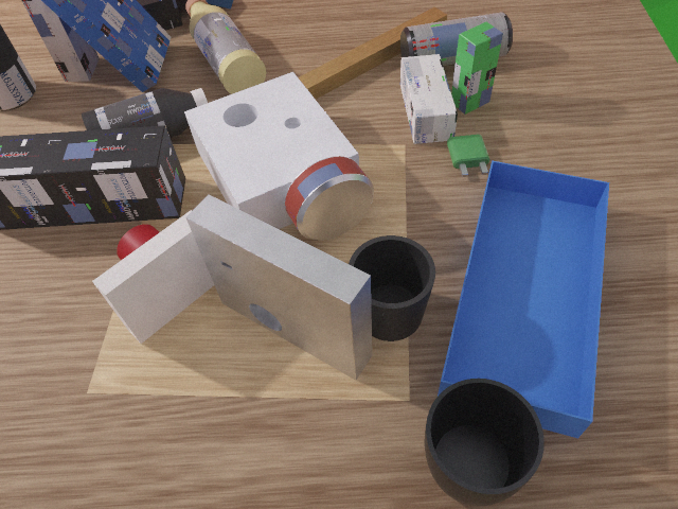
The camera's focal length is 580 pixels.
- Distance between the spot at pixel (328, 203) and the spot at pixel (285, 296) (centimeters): 13 cm
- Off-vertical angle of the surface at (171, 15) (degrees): 0 degrees
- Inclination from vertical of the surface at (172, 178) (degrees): 0 degrees
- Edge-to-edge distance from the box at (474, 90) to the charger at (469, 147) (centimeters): 5 cm
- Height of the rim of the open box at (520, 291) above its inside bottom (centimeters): 4 cm
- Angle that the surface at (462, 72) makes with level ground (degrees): 90 degrees
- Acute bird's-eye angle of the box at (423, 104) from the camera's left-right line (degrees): 85 degrees
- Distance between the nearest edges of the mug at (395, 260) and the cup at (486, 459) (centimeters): 7 cm
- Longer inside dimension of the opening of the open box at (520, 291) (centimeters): 25 cm
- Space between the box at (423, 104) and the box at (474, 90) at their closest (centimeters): 1 cm
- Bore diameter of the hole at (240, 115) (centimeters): 4 cm
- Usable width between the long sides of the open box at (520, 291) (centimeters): 11 cm
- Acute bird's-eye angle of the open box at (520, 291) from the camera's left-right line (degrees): 72 degrees
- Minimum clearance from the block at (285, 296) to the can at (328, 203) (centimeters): 6 cm
